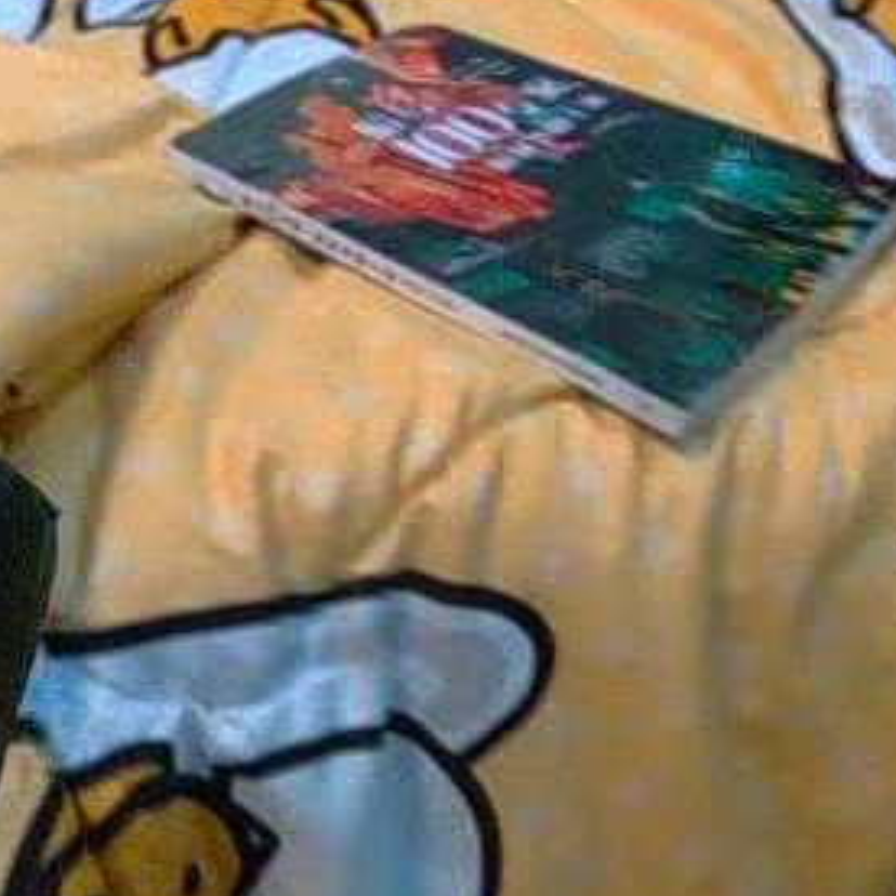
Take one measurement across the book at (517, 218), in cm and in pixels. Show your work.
Actual size ≈ 19.6 cm
Edge pixels: (219, 117), (794, 312)
Apparent size = √((794 − 219)² + (312 − 117)²) = 607 px
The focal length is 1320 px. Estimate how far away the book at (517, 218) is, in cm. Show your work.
Depth = focal length × actual size / apparent size = 1320 × 19.6 / 607 = 42.6 cm
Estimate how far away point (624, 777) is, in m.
0.344
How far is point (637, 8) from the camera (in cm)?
52.7
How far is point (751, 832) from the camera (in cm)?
35.9
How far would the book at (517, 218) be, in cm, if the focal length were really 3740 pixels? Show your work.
Depth = focal length × actual size / apparent size = 3740 × 19.6 / 607 = 120.8 cm
